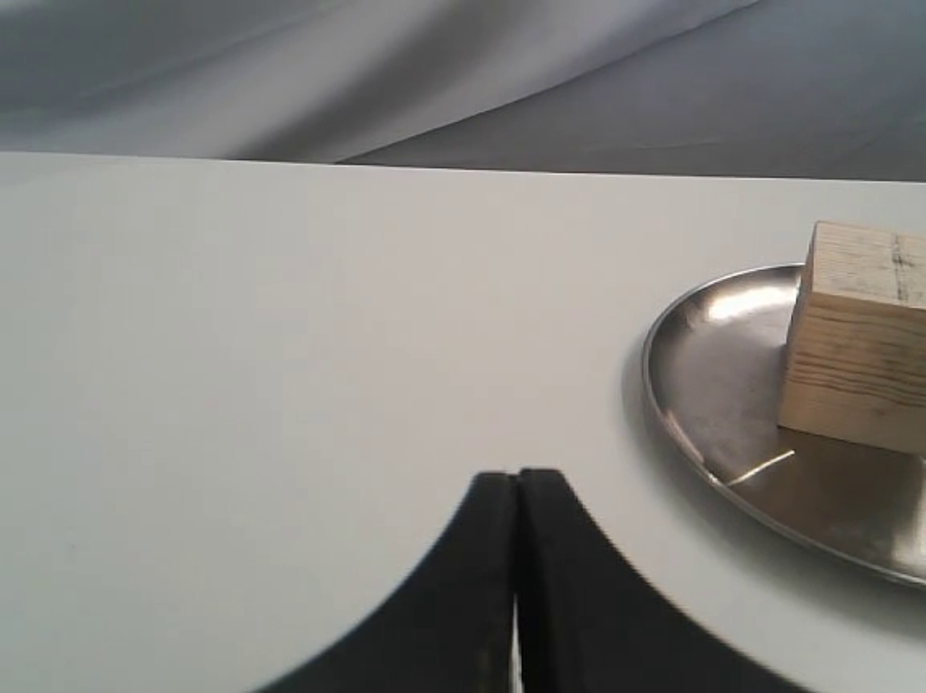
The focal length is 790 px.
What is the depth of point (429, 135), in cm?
112.5
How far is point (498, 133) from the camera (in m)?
1.120
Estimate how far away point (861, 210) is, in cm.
61.1
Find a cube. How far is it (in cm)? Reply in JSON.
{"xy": [901, 316], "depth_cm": 35.0}
